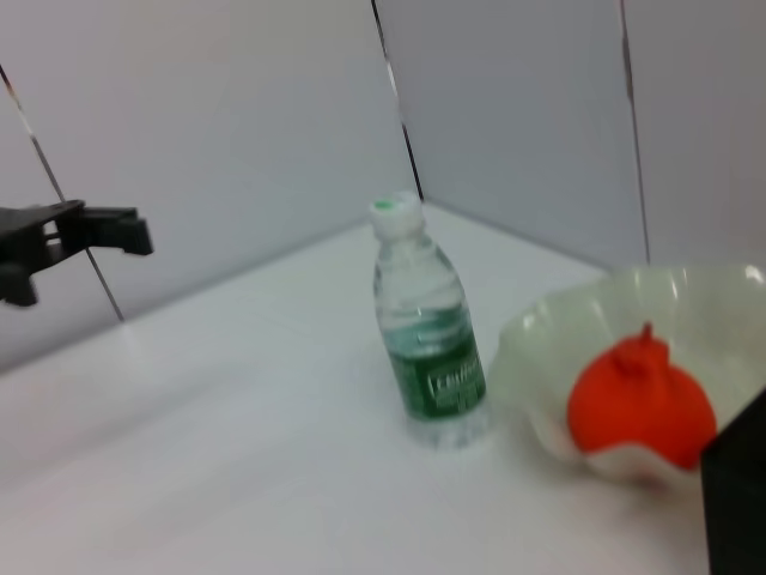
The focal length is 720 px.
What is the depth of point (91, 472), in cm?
57.6
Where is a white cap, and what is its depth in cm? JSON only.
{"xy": [395, 215], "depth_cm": 42.7}
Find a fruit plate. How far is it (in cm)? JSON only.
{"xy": [706, 310], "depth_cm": 51.0}
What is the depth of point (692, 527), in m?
0.39
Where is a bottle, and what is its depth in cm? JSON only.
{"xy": [424, 318], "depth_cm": 45.0}
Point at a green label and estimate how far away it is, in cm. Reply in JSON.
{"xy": [443, 383], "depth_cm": 46.6}
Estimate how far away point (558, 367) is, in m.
0.52
